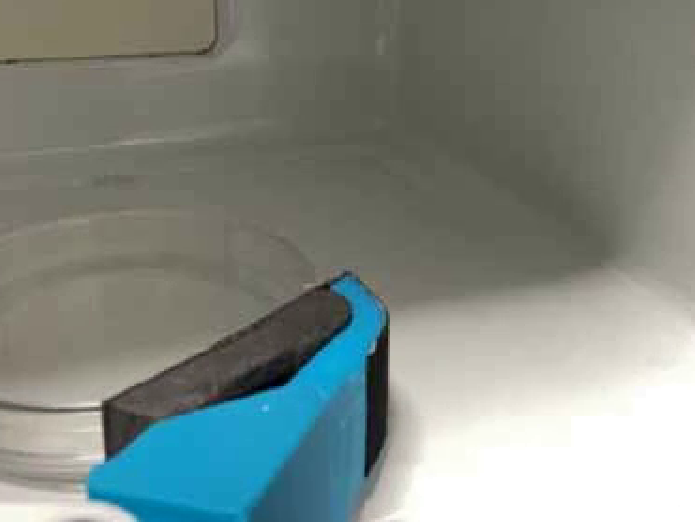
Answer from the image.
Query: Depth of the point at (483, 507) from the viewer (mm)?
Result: 176
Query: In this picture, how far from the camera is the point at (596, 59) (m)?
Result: 0.267
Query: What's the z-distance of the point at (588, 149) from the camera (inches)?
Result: 11.0
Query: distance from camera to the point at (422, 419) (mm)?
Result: 201
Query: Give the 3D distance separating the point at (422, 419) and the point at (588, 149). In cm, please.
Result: 12.5
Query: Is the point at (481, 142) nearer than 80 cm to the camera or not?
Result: Yep
